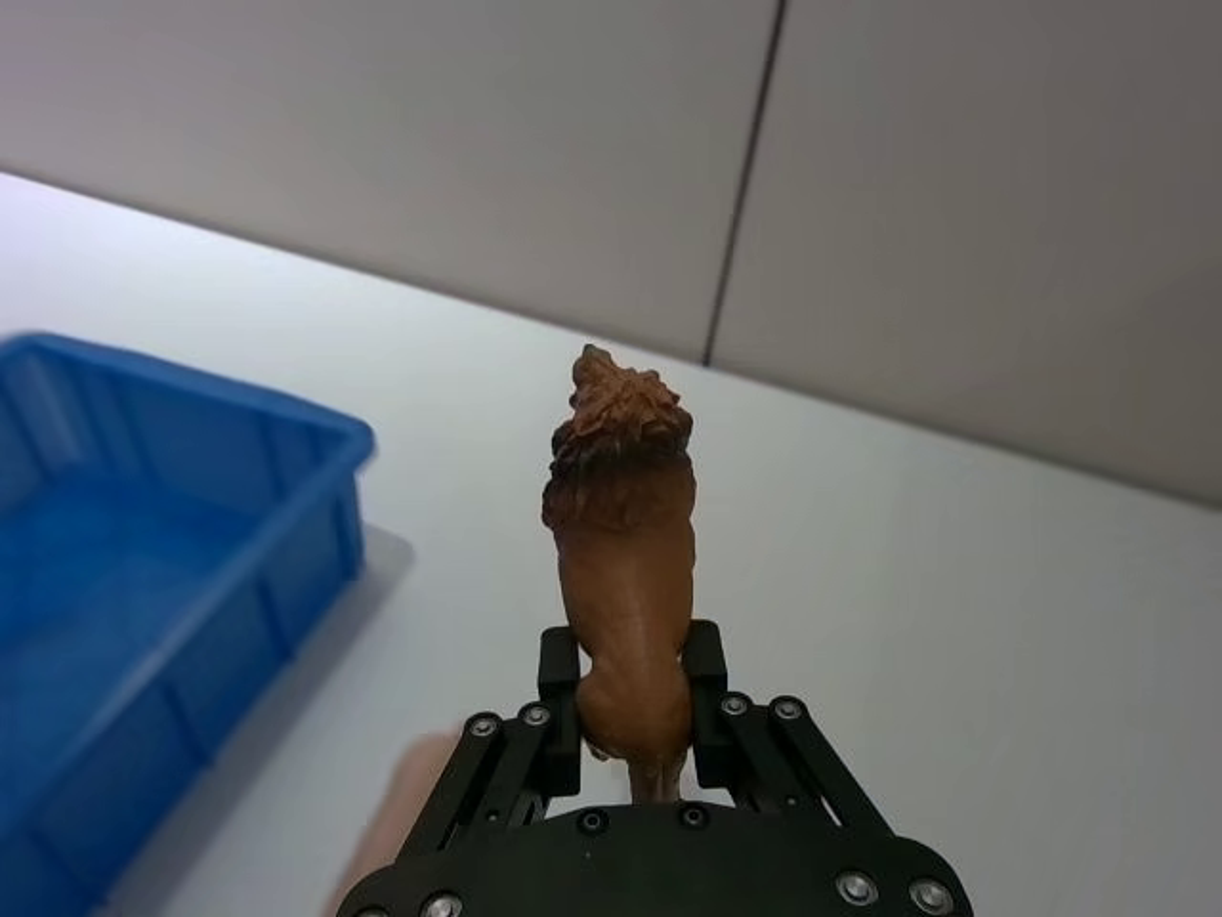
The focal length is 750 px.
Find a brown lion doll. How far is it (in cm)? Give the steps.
Position in the image: (619, 535)
Endpoints: (558, 571), (692, 575)
Size in pixels = √((692 - 558)² + (575 - 571)²) = 134 px
Physical size ≈ 3.0 cm
Distance = focal length × physical size / size in pixels = 750 × 3.0 / 134 = 16.8 cm
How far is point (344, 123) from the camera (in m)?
0.501
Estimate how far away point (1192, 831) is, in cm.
27.6
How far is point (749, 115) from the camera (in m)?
0.413
